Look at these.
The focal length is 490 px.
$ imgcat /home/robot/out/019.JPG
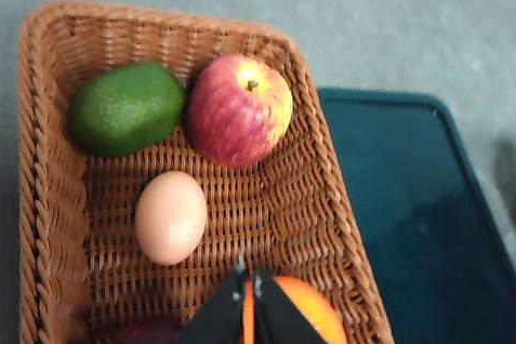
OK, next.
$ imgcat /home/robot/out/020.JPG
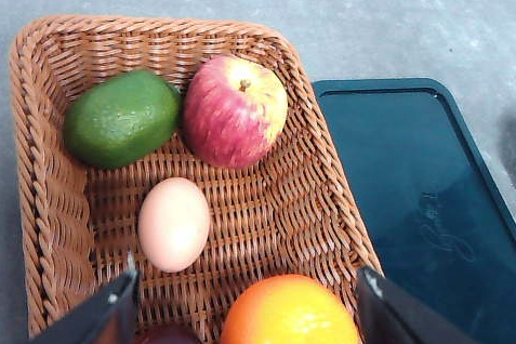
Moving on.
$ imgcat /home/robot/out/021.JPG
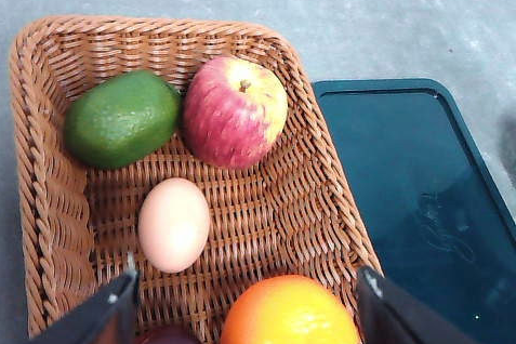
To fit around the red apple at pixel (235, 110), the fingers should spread 0.069 m.
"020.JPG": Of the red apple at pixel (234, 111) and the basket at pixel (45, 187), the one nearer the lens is the basket.
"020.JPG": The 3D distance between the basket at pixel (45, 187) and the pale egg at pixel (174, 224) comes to 0.074 m.
